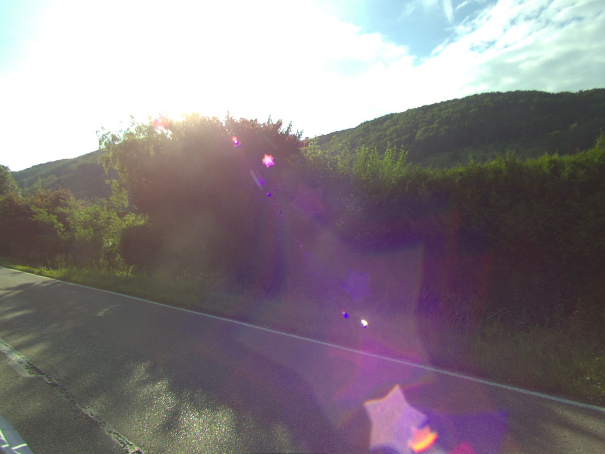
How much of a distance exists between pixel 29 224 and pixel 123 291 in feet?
60.1

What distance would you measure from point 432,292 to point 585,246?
3.16 meters

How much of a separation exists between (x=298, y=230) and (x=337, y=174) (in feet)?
6.27

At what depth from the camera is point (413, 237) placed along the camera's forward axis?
30.9ft

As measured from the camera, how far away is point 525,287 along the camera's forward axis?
27.4 feet

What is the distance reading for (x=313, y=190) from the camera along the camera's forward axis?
10664mm

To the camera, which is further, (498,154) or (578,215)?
(498,154)

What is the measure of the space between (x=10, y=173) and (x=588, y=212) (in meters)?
69.7

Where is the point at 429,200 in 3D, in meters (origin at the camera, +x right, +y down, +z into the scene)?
(2.94, -0.60, 8.88)

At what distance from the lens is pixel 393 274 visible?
10071 mm

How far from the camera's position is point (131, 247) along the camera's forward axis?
17160mm

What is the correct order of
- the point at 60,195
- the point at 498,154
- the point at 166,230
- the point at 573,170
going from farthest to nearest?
the point at 60,195
the point at 166,230
the point at 498,154
the point at 573,170

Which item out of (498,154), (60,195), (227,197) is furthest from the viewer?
(60,195)

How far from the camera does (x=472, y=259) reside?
8.63m

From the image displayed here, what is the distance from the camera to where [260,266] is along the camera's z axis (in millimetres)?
12896

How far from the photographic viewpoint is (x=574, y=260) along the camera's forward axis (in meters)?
7.52

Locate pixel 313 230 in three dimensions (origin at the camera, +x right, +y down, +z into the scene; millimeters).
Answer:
(321, 109, 11206)

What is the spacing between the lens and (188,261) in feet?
56.3

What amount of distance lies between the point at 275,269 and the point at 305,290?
1492 mm

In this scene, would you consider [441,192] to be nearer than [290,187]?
Yes

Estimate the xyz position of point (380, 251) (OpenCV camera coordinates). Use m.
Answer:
(2.09, 0.64, 10.17)

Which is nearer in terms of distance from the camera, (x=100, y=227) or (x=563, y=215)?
(x=563, y=215)

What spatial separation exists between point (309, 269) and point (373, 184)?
3.37 metres
